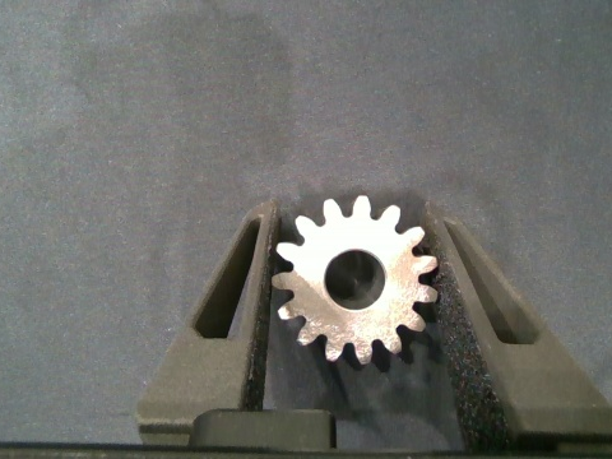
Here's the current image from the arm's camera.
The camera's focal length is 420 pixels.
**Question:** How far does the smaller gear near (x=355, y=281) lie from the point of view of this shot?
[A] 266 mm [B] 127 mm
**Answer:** B

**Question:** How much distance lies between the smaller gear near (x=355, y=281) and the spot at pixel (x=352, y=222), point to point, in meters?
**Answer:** 0.029 m

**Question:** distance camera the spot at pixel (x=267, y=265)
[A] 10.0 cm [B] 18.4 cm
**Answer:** A

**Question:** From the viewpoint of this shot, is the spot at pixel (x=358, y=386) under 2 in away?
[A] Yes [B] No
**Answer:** B

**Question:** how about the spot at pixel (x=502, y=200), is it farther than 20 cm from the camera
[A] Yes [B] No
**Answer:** B

